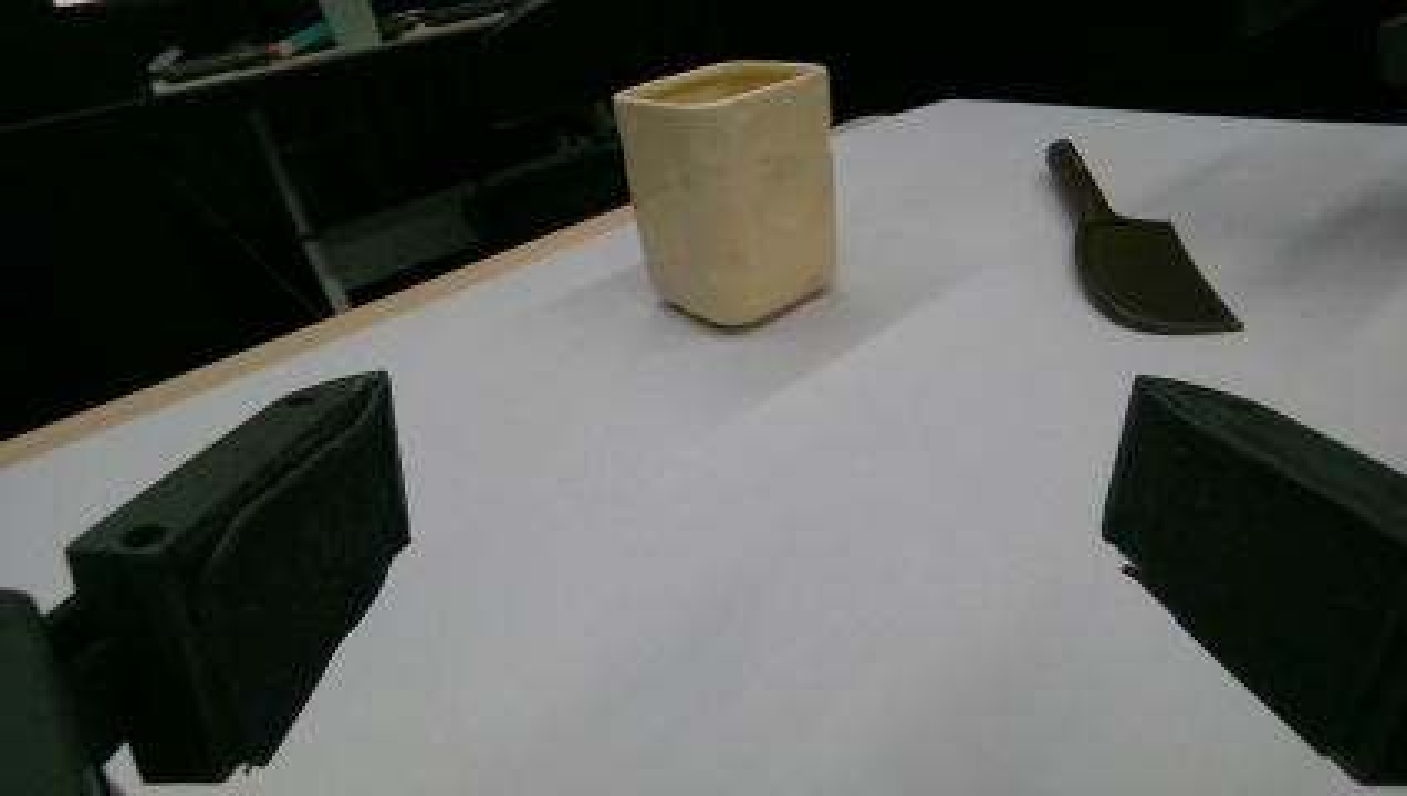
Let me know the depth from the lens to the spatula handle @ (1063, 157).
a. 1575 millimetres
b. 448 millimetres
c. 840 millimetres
b
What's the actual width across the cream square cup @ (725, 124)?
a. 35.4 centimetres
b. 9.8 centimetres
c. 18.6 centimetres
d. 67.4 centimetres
b
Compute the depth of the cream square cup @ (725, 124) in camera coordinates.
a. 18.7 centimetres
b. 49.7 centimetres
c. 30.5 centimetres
c
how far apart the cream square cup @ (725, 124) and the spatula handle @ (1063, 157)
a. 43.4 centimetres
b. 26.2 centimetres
b
